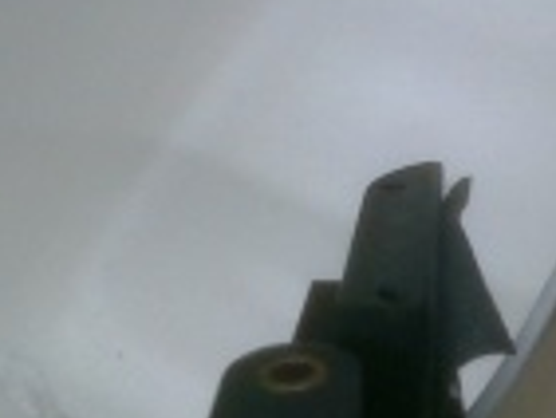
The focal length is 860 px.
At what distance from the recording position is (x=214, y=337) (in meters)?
0.257

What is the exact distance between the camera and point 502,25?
27.6 cm

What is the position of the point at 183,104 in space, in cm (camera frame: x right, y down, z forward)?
(-2.9, -3.4, 29.1)

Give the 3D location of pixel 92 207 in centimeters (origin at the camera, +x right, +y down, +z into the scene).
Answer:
(-5.4, -0.1, 27.7)

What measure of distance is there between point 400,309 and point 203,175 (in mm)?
211

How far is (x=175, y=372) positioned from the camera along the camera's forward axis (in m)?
0.256

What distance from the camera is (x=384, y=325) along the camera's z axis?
7.4 cm

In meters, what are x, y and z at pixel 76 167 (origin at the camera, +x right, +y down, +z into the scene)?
(-0.059, -0.013, 0.275)

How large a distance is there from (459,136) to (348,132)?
0.035 m

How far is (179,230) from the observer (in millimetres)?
275

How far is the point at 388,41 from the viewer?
0.285 meters

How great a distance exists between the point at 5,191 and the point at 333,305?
0.669ft

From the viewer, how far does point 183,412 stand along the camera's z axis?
24.9cm

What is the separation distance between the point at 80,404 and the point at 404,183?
17.8 centimetres

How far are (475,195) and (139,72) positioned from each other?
113 mm

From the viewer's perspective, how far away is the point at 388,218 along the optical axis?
0.301 feet

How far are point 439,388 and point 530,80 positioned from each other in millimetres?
206

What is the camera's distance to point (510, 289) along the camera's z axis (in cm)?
23.7
